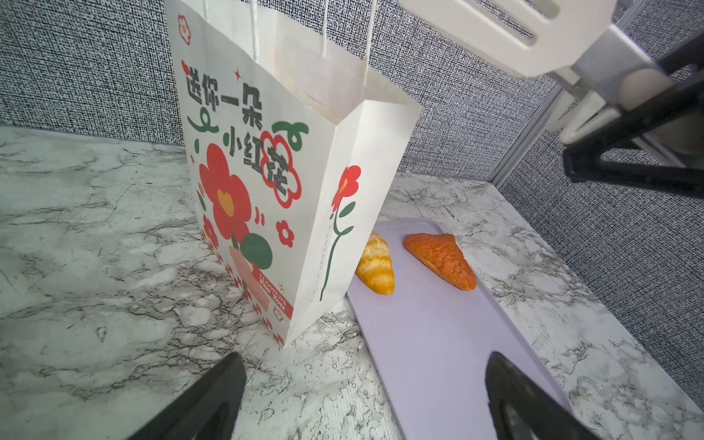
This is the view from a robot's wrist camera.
**Question:** Work out how far the yellow striped croissant seen at x=377, y=267 is from the camera's viewpoint.
(1) 110 centimetres (2) 38 centimetres (3) 77 centimetres (4) 54 centimetres
**Answer:** 2

**Question:** Distance from camera to the triangular brown pastry seen at x=442, y=260: does it exceed 70 centimetres?
(1) No (2) Yes
**Answer:** 1

**Question:** How far is the yellow striped croissant seen at x=377, y=267 to the triangular brown pastry seen at x=442, y=260?
(1) 27 centimetres (2) 112 centimetres (3) 13 centimetres (4) 55 centimetres
**Answer:** 3

**Question:** Under 40 centimetres from the camera, pixel x=470, y=175?
(1) Yes (2) No
**Answer:** 2

**Question:** How far apart, point to point, are pixel x=554, y=333 and pixel x=470, y=175?
(1) 52 centimetres (2) 25 centimetres
**Answer:** 1

**Question:** How far back from the lens is pixel x=275, y=337?
(1) 17 centimetres (2) 53 centimetres (3) 30 centimetres
**Answer:** 3

**Question:** Where along the depth axis is pixel x=554, y=333, counting from the camera?
(1) 20 centimetres (2) 70 centimetres (3) 46 centimetres (4) 30 centimetres
**Answer:** 3

